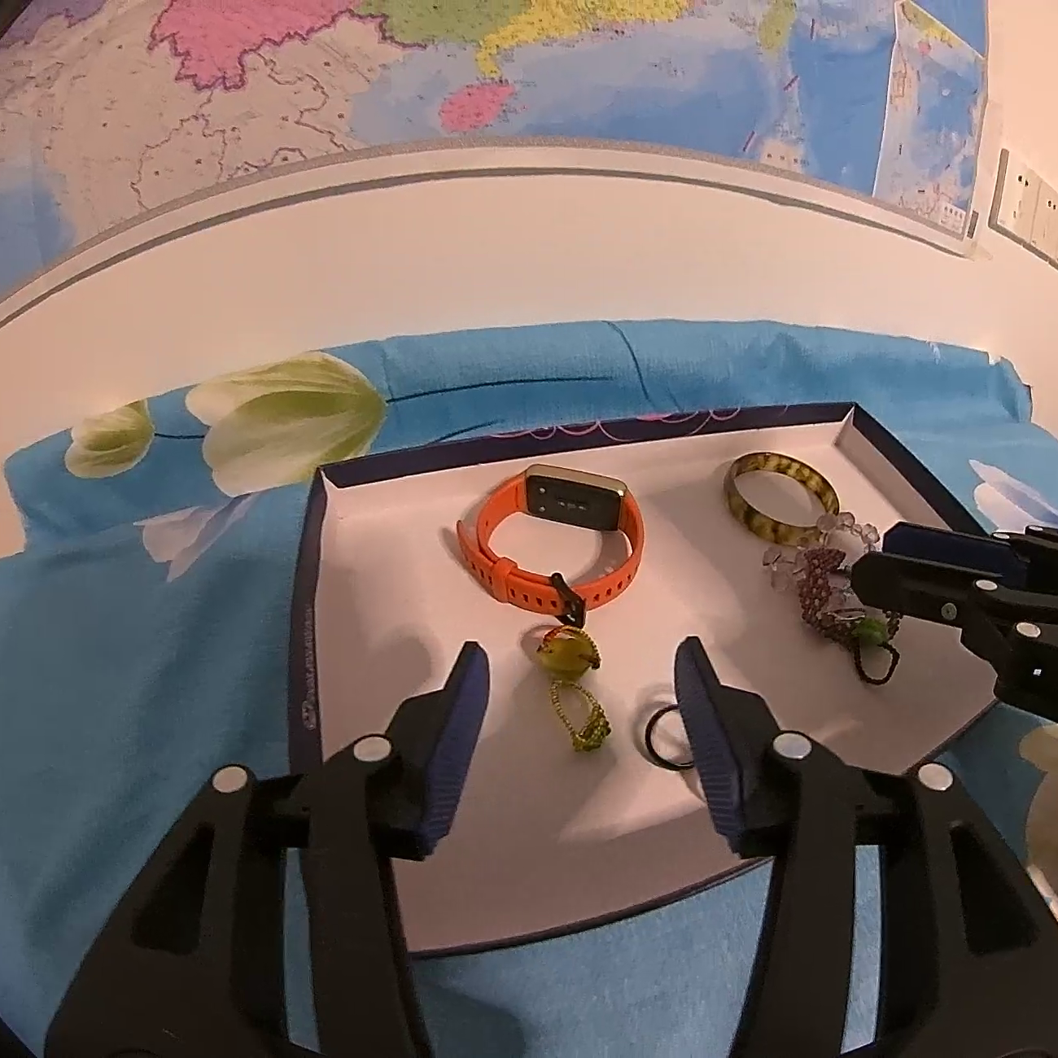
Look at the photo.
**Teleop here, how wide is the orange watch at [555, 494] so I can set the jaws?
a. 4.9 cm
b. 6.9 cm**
b

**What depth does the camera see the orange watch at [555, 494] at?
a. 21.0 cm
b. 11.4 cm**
a

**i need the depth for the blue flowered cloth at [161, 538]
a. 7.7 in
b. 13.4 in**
a

